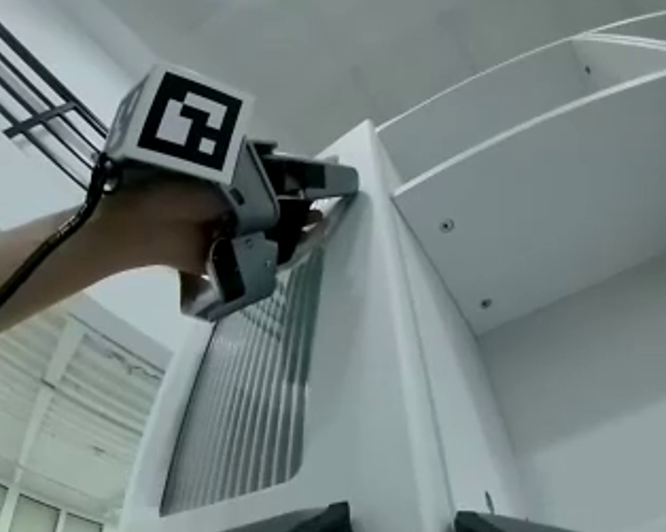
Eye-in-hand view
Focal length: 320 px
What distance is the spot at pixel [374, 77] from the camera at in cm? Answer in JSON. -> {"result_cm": 428.7}
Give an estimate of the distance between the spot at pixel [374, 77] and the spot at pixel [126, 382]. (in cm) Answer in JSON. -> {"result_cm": 443.8}
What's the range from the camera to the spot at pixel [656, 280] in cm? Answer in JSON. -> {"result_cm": 29.0}
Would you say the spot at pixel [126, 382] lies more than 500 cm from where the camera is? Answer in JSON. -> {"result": false}
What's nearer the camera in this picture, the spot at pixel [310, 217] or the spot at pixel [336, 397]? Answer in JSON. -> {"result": "spot at pixel [336, 397]"}
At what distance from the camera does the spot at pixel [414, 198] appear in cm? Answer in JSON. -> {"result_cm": 31.5}
